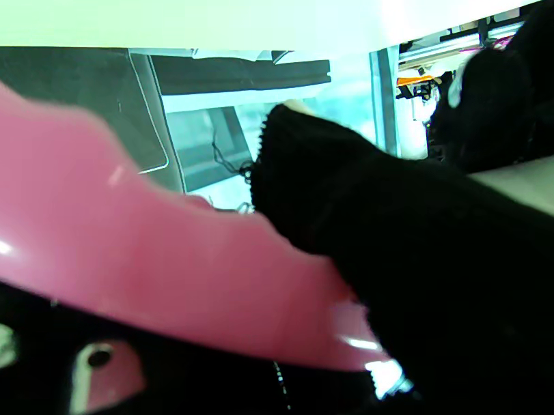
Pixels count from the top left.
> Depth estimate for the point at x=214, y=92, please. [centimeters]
64.9 centimeters
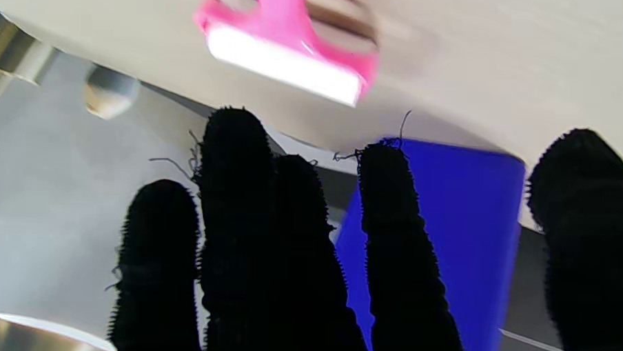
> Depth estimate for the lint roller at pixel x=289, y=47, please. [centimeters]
21.7 centimeters
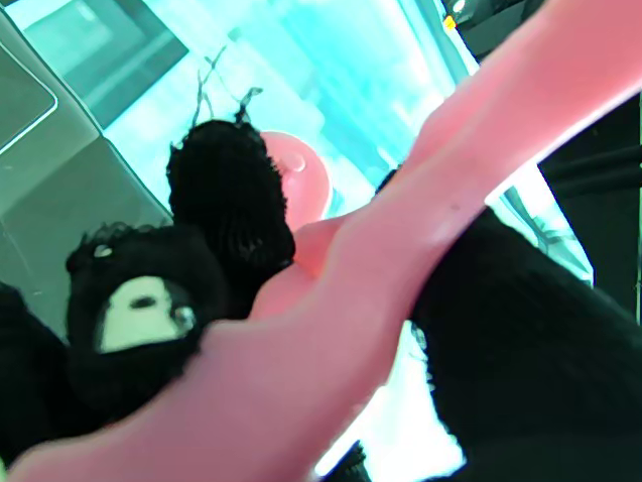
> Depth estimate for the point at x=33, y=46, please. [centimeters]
48.0 centimeters
